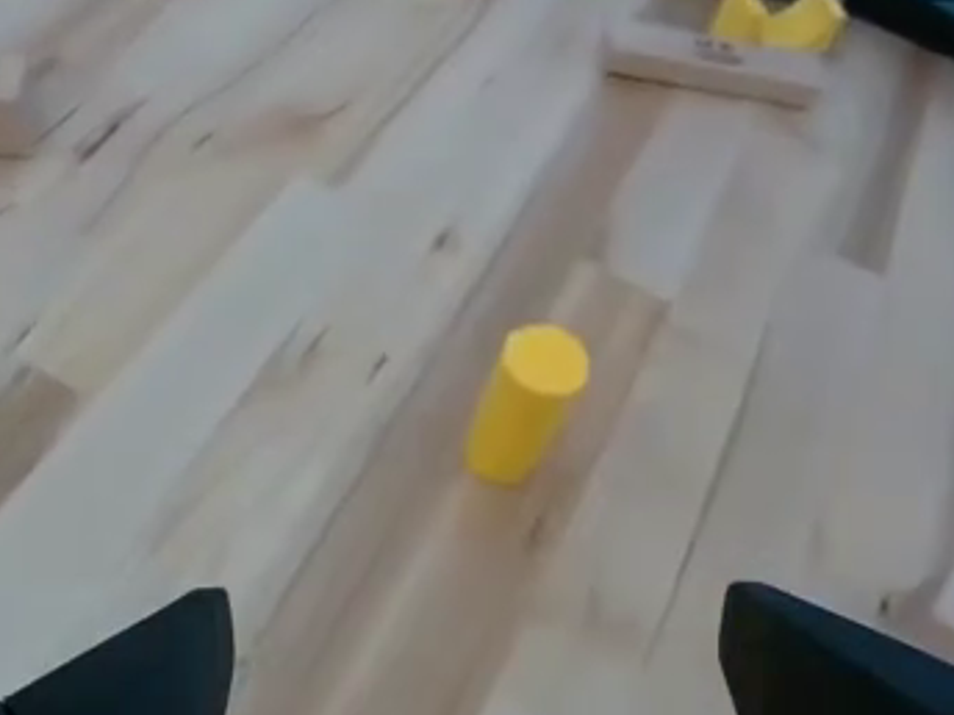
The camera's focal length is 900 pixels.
**depth of the yellow cylinder located at (536,383)
In inches, please.**
11.5

**Does the yellow cylinder located at (536,383) fit in 0.52 inches of space side to side?**
No

